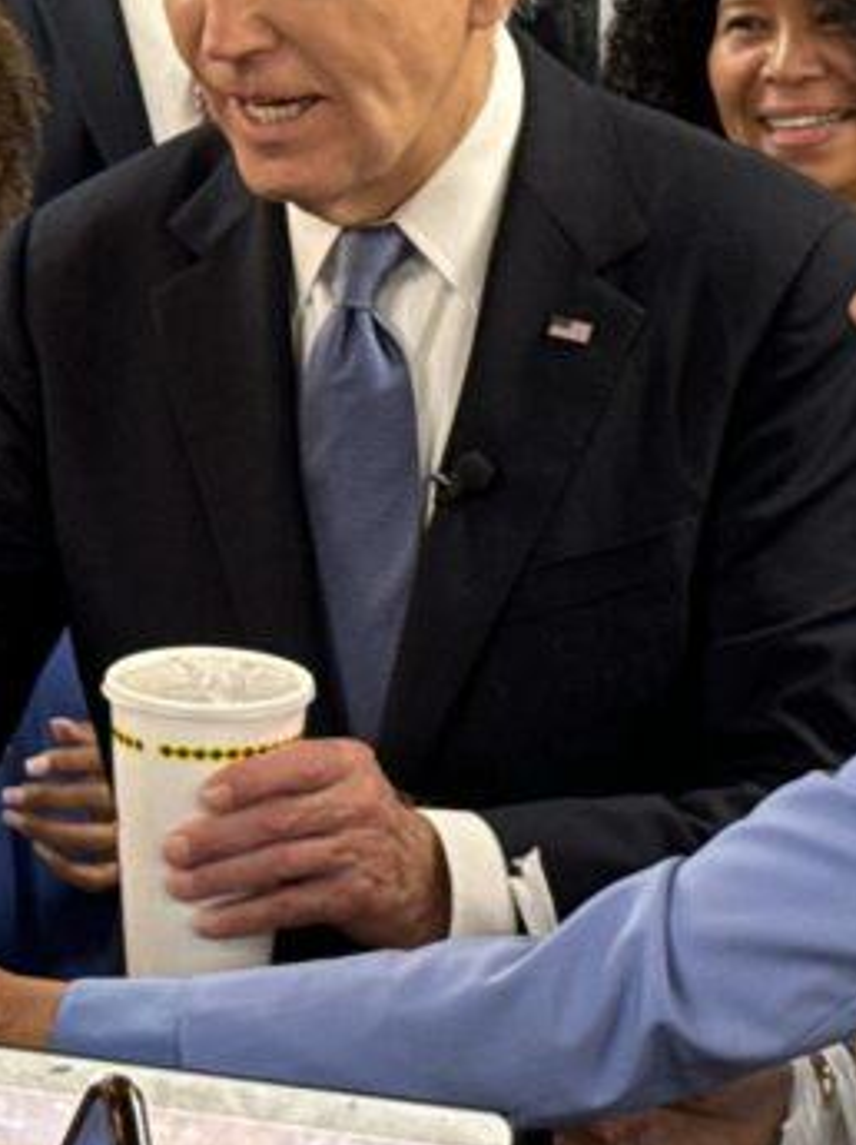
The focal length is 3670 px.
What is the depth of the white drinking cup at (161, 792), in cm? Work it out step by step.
Edge pixels: (207, 646), (219, 972)
True size ≈ 19.1 cm
Apparent size = √((219 - 207)² + (972 - 646)²) = 326 px
Distance = focal length · true size / apparent size = 3670 · 19.1 / 326 = 215.0 cm
